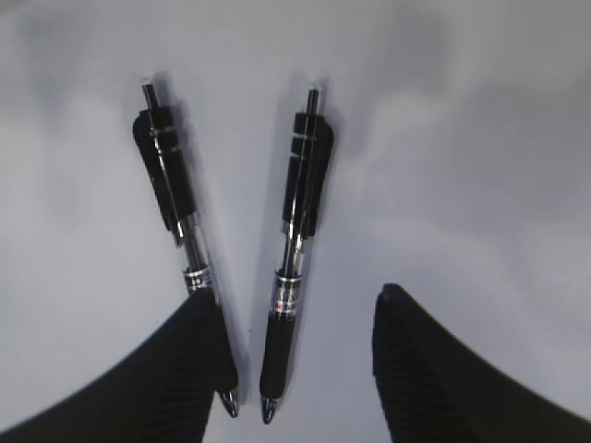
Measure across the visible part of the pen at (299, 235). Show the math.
True size ~ 14.0 cm
Endpoints: (276, 408), (318, 96)
Size in pixels = sqrt((318 - 276)**2 + (408 - 96)**2) = 315 px
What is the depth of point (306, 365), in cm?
20.7
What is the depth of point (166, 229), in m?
0.192
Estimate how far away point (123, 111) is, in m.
0.180
